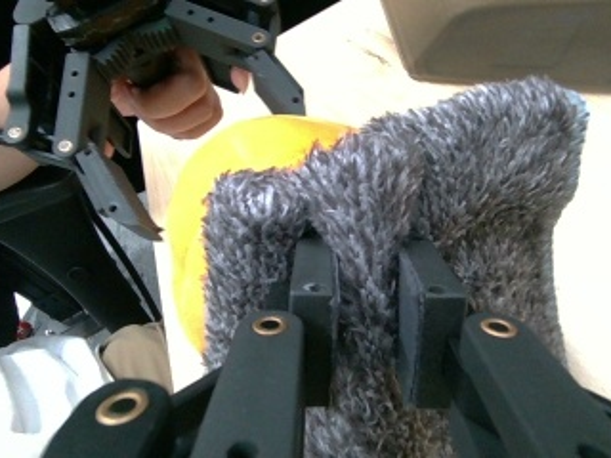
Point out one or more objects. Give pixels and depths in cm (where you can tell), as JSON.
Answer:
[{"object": "cloth", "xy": [449, 172], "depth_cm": 9.2}, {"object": "ball", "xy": [241, 161]}]

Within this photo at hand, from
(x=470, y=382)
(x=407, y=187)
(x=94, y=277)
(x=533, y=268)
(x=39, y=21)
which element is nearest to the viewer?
(x=470, y=382)

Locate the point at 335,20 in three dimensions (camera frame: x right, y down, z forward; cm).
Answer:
(3.7, -25.8, 51.0)

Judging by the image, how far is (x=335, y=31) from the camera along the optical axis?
487 millimetres

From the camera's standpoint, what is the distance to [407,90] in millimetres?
353

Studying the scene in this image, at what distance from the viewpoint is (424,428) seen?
94 mm

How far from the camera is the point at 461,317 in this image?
0.240ft

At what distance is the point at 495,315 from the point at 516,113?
0.048 meters

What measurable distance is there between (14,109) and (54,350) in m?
0.304

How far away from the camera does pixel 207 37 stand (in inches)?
7.46

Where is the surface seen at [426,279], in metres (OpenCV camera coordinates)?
(0.023, 0.010, 0.077)

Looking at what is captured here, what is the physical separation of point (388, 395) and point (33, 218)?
436mm

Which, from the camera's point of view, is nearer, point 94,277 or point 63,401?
point 63,401

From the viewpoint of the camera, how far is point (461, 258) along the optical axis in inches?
4.09

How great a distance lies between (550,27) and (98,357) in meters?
0.438

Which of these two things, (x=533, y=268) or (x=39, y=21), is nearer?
(x=533, y=268)

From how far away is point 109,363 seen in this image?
1.236 feet

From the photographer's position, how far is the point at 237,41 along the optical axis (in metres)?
0.183
